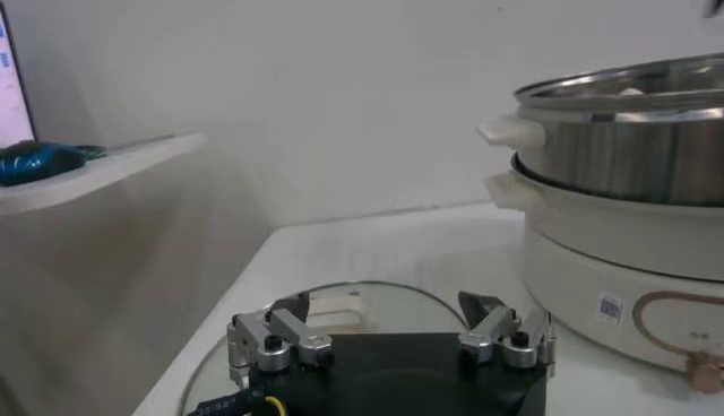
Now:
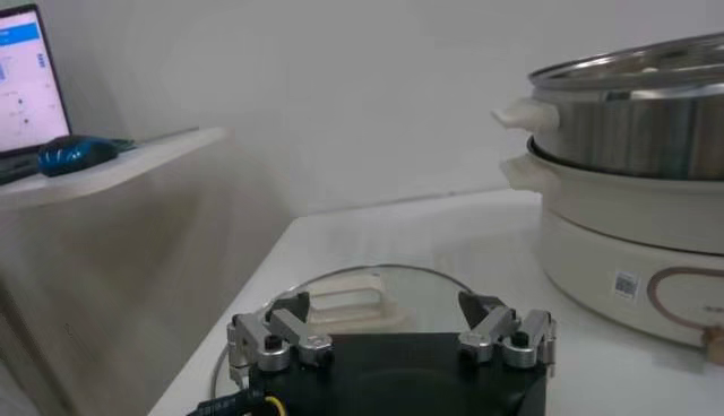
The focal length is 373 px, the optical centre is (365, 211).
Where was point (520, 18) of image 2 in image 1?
[504, 34]
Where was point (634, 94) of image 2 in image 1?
[618, 116]
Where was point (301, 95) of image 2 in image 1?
[283, 104]
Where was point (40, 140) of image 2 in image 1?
[1, 144]
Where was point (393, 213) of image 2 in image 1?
[375, 226]
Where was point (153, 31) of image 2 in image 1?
[128, 33]
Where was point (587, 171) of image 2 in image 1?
[573, 192]
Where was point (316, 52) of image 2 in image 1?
[298, 61]
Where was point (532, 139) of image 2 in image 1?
[516, 156]
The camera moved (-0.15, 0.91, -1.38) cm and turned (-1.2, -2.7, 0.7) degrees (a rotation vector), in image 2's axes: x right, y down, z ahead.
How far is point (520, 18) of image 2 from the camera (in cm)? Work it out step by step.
Same point in image 1: (504, 34)
Lens distortion: small
Without the rotation = (504, 34) rotated by (1.2, 2.7, -0.7) degrees = (524, 19)
Shift in x = 524 − 520 = 4 px, too small to triangulate
Depth ≈ 59.7 cm
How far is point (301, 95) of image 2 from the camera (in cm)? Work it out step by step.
Same point in image 1: (283, 104)
Lens distortion: small
Without the rotation = (283, 104) rotated by (1.2, 2.7, -0.7) degrees = (299, 97)
Shift in x = 299 − 301 = -2 px, too small to triangulate
Depth ≈ 68.5 cm
